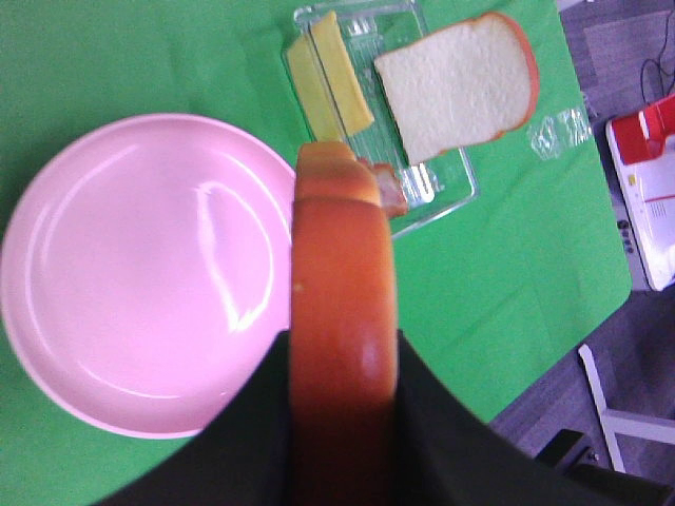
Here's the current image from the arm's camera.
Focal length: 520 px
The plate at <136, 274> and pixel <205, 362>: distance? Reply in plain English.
Taking depth into account, the plate at <136, 274> and pixel <205, 362> are 3.0 in apart.
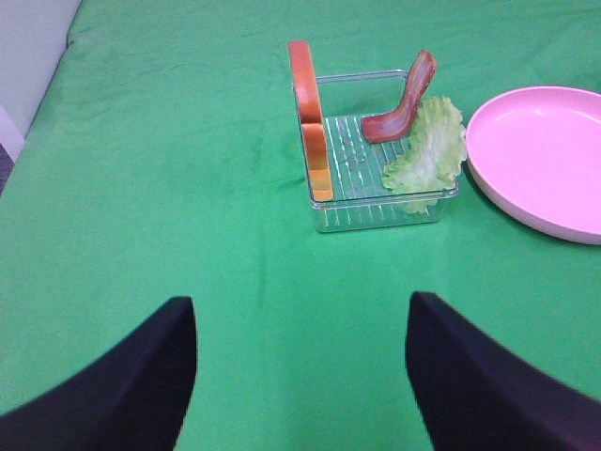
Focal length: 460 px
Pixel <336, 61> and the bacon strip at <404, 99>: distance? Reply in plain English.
Taking depth into account, pixel <336, 61> and the bacon strip at <404, 99> are 6.0 in apart.
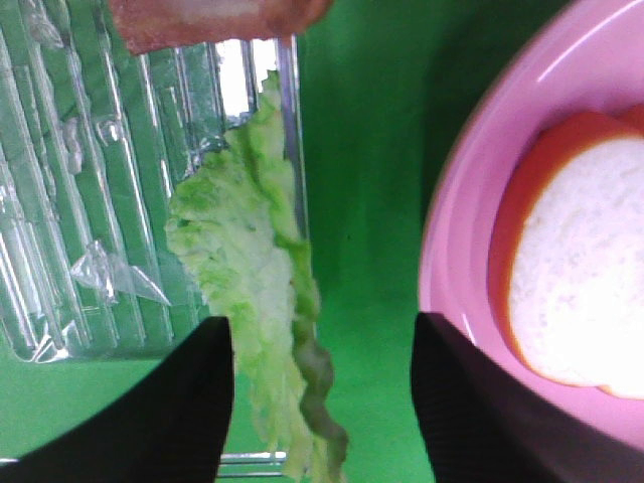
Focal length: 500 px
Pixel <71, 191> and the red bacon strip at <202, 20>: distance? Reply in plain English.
Taking depth into account, pixel <71, 191> and the red bacon strip at <202, 20> are 3.0 in apart.
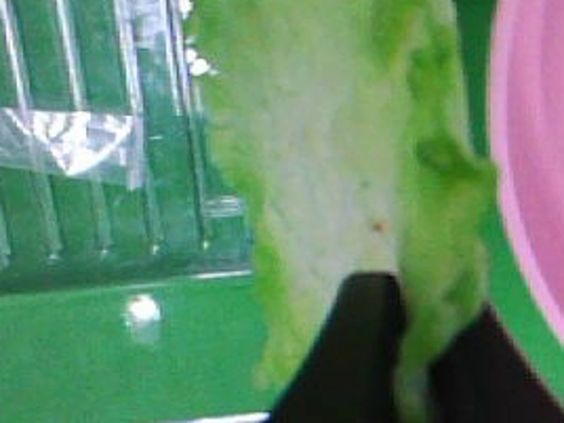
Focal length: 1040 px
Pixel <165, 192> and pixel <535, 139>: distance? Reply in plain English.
Taking depth into account, pixel <165, 192> and pixel <535, 139> are 3.2 in apart.
